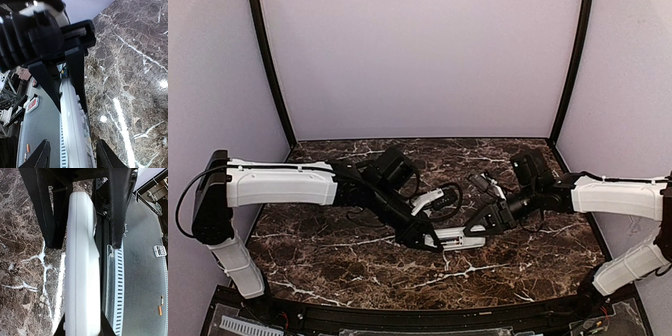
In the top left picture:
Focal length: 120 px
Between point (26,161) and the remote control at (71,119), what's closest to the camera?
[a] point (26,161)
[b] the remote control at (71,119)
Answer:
[a]
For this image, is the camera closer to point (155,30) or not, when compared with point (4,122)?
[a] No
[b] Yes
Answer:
[b]
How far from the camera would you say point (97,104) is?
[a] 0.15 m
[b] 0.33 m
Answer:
[b]
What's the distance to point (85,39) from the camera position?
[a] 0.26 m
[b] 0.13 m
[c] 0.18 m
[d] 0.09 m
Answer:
[b]
